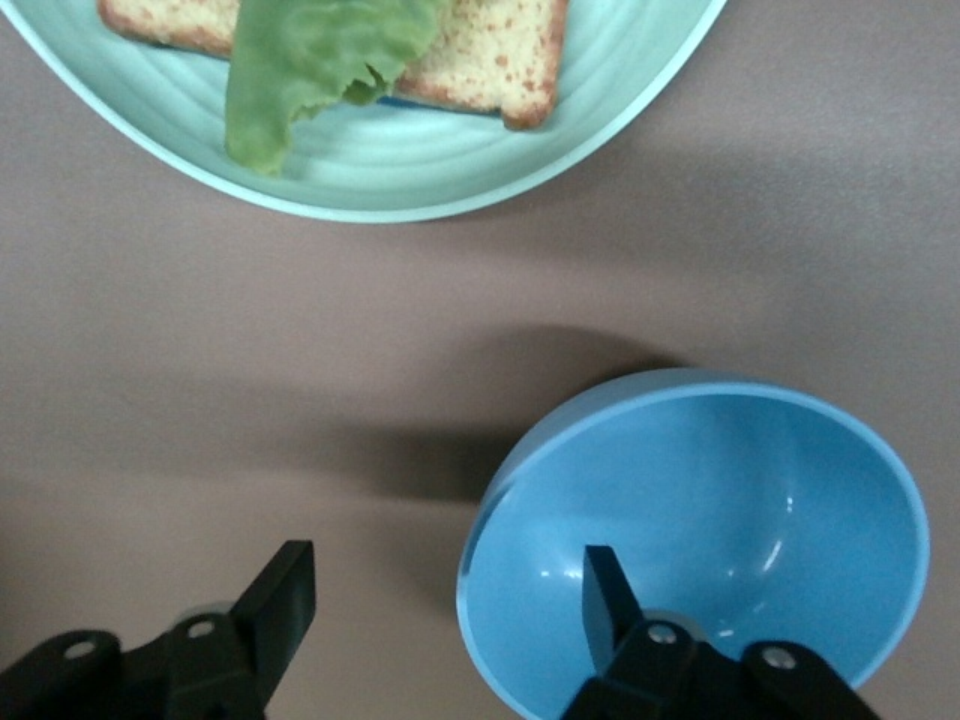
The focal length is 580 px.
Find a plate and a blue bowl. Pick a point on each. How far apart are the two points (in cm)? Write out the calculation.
Plate: at (387, 161), depth ≈ 16.9 cm
Blue bowl: at (758, 516), depth ≈ 21.1 cm
Offset in the image plane ≈ 17.2 cm
Depth offset = 21.1 - 16.9 = 4.2 cm
Straight-line distance = √(offset in the image plane² + depth offset²) = √(17.2² + 4.2²) = 17.7 cm
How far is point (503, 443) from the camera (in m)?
0.213
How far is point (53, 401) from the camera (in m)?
0.208
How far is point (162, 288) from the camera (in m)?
0.193
